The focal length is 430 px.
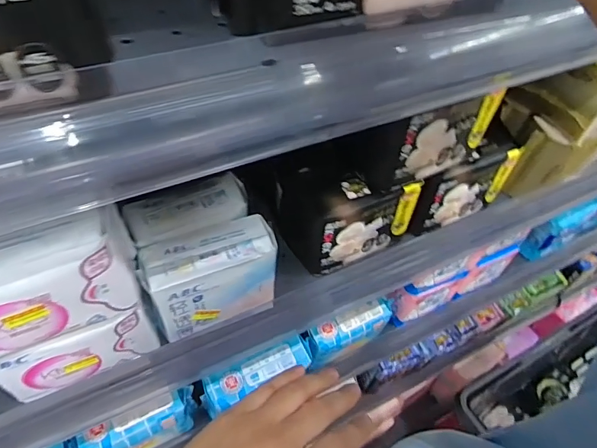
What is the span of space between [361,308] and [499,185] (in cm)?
22.4

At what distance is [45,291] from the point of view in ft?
0.769

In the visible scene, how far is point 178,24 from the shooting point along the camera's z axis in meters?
0.227

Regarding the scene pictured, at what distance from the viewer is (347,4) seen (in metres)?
0.211

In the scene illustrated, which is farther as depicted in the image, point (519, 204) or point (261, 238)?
point (519, 204)

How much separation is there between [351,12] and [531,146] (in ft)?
1.029

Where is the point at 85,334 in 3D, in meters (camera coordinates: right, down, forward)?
(-0.143, 0.075, 0.289)

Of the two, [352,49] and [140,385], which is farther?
[140,385]

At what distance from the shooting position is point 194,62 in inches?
7.95

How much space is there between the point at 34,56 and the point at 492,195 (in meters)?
0.424

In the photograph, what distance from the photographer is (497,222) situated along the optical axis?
515 mm

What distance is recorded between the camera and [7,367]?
0.277 meters

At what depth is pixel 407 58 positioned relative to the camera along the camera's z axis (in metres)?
0.230

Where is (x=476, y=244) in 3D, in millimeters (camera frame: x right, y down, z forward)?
(225, 26, 544)

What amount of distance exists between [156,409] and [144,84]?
1.271 feet

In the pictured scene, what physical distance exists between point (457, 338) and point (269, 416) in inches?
26.80

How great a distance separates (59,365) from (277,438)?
0.544 feet

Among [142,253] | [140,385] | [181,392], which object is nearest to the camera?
[142,253]

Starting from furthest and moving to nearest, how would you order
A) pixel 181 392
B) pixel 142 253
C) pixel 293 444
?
pixel 181 392, pixel 142 253, pixel 293 444

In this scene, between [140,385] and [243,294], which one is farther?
[140,385]

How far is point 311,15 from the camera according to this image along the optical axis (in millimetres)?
208

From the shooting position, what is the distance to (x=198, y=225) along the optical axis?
0.340 metres

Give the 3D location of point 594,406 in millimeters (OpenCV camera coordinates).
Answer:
(135, 83, 197)
